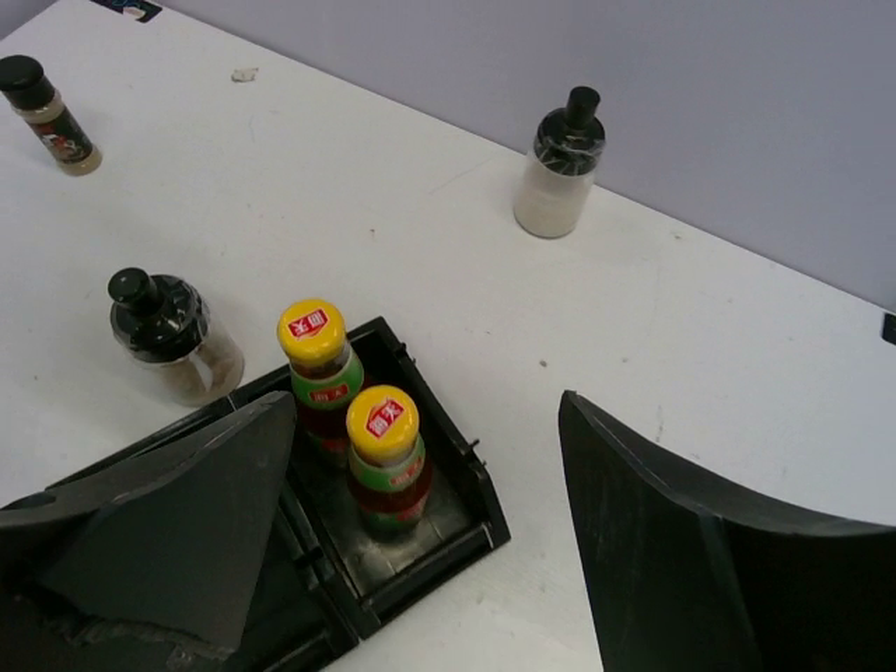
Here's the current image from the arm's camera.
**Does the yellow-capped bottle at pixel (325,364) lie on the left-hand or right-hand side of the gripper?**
left

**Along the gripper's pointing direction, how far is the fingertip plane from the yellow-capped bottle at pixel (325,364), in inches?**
3

